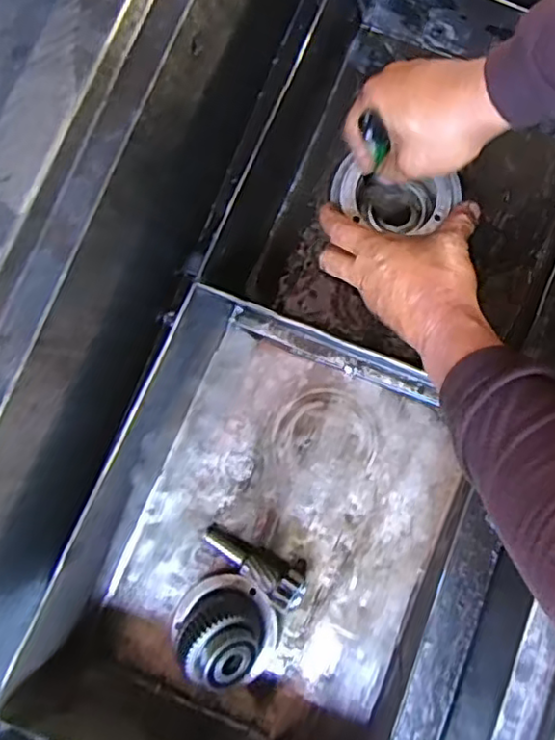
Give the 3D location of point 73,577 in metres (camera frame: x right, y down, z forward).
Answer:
(-0.143, 0.150, 0.570)

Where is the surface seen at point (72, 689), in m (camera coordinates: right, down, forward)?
(-0.152, 0.251, 0.622)

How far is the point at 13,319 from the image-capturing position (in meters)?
0.503

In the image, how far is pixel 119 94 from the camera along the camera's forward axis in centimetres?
49.1

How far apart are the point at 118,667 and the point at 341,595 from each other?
8.11 inches

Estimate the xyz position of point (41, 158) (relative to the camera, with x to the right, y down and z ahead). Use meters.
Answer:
(-0.156, -0.154, 0.474)

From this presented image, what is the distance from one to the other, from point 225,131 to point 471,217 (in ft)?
0.903

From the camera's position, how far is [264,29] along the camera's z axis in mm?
638

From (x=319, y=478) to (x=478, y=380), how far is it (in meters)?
0.251

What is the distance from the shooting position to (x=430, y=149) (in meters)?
0.408

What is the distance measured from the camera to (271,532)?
0.626 m

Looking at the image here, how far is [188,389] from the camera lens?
2.069 feet

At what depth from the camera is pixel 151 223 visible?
0.582 m

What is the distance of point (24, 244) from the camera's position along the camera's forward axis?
0.497 meters

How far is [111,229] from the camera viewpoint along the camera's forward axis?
0.529 m
